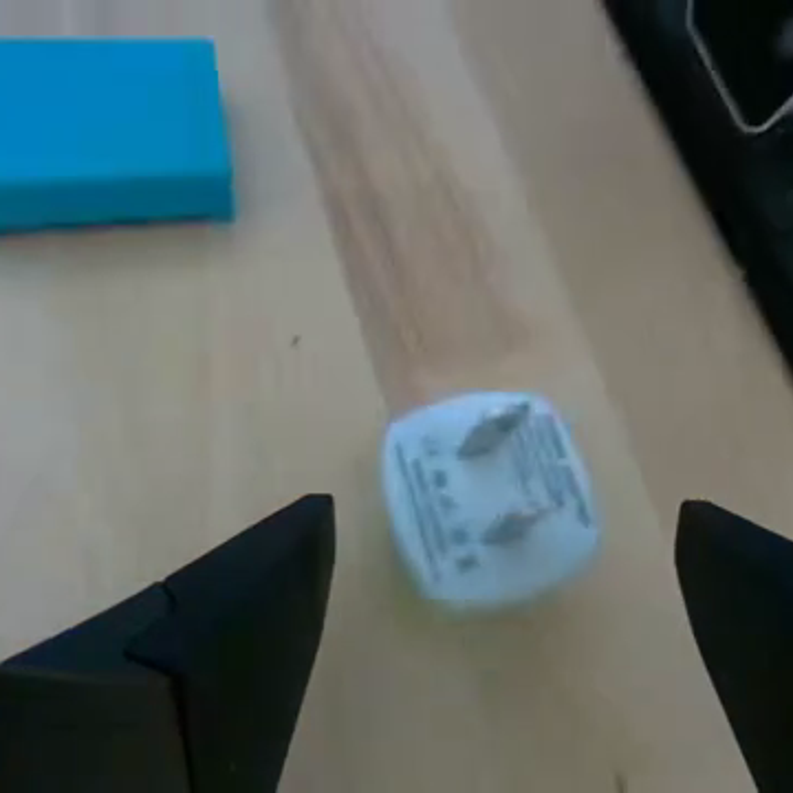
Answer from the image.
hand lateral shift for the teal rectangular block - 83 mm to the left
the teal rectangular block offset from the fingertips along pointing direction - 45 mm
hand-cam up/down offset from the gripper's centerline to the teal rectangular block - 57 mm up
